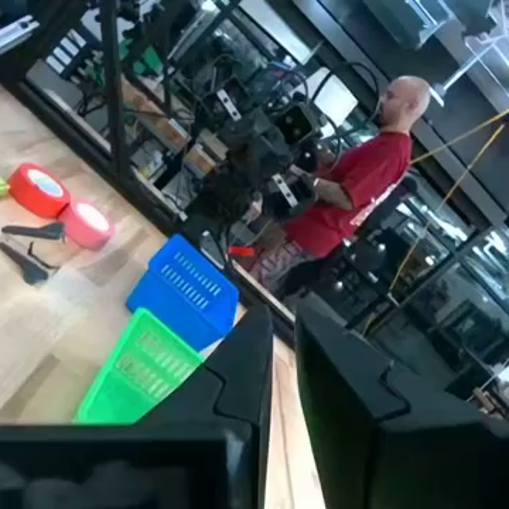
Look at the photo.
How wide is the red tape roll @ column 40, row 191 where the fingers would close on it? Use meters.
0.061 m

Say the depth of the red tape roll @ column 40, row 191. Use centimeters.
47.3 cm

